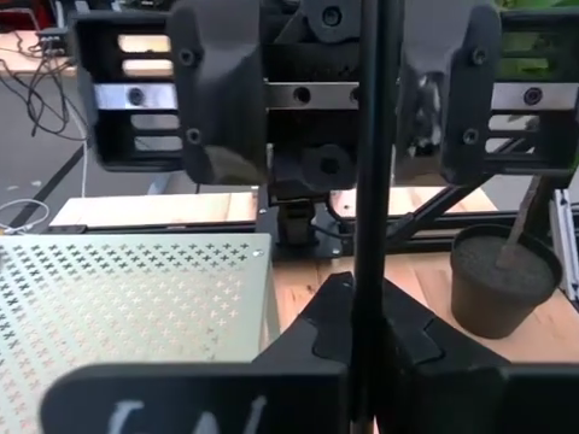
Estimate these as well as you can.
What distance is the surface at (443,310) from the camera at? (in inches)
19.1 in.
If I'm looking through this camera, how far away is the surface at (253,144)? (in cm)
11.4 cm.
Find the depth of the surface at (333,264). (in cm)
56.0 cm.
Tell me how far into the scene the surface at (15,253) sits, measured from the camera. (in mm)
371 mm.
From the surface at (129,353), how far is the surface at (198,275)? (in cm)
8.3 cm.
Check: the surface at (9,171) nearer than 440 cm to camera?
Yes.
